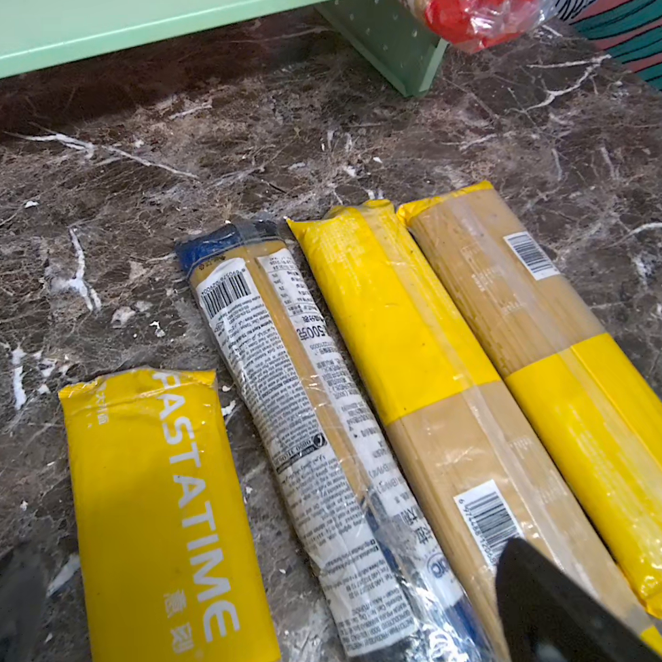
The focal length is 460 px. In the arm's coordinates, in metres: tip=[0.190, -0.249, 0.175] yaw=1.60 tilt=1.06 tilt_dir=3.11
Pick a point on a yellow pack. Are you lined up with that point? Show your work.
Yellow pack: at (182, 629)
Where the gripper would land if lowered straight down: (231, 604)
Gap right in the image ~ -0.021 m
Gap up in the image ~ -0.008 m
Image right, in the arm's axes = (cos(yaw), sin(yaw)) = (cos(1.60), sin(1.60)) = (-0.029, 1.000)
Image up, in the arm's axes = (-sin(yaw), cos(yaw)) = (-1.000, -0.029)
Move = gap right * image right + gap up * image up = -0.021 * (-0.029, 1.000) + (-0.008) * (-1.000, -0.029) = (0.009, -0.021) m
Target = tip + move = (0.190, -0.249) + (0.009, -0.021) = (0.199, -0.270) m
Length of the move = sqrt(0.009**2 + (-0.021)**2) = 0.023 m
Lined up (within 0.02 m)? 0.023 >= 0.02, so no
